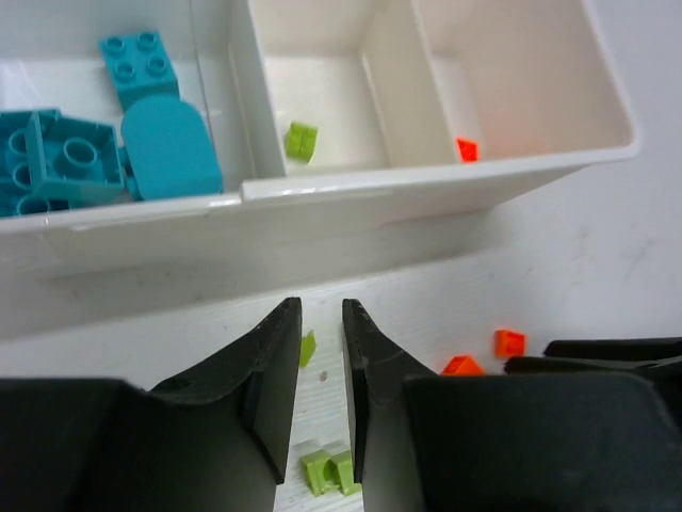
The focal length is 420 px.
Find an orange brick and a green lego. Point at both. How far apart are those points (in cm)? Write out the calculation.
Orange brick: at (509, 341), depth ≈ 25.6 cm
Green lego: at (302, 138), depth ≈ 23.6 cm
Offset in the image plane ≈ 17.4 cm
Depth offset = 25.6 - 23.6 = 2.0 cm
Total distance = sqrt(offset in the image plane^2 + depth offset^2) = sqrt(17.4^2 + 2.0^2) = 17.5 cm
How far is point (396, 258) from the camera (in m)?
0.255
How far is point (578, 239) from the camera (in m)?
0.302
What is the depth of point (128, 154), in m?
0.190
